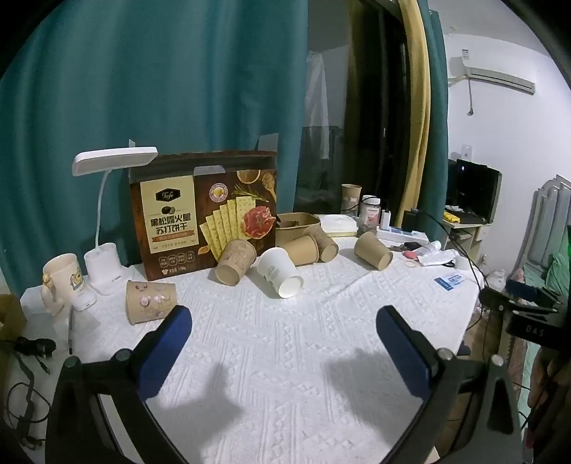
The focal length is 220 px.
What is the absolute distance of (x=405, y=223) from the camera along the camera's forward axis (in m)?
0.666

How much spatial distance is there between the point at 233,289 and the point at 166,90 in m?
0.481

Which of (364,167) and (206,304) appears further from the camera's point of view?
(364,167)

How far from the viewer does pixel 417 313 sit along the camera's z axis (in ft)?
1.155

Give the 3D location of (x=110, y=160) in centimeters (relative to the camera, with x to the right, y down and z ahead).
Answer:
(-25.2, -12.2, 22.9)

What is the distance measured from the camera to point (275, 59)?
1.387 ft

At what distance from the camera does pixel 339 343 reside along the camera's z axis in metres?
0.303

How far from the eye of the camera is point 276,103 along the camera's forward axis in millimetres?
497

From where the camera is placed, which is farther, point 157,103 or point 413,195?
point 413,195

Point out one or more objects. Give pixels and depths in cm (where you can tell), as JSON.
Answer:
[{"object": "white tablecloth", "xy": [286, 339], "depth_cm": 31.0}, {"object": "cracker box", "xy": [205, 214], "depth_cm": 43.8}, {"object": "white desk lamp", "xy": [107, 161], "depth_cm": 22.6}, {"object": "white cup", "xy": [279, 272], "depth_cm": 39.4}, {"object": "brown tray", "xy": [301, 226]}, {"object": "mug", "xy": [62, 280]}]

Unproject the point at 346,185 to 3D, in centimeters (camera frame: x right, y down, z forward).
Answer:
(23.7, -21.6, 77.8)

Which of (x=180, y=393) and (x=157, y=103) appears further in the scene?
(x=157, y=103)

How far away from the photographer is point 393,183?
110.5cm

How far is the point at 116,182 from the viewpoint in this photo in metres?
0.400

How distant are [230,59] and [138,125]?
0.961 ft

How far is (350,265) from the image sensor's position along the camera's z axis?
0.522 m

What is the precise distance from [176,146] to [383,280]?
0.582 meters

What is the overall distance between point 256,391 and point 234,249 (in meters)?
0.287
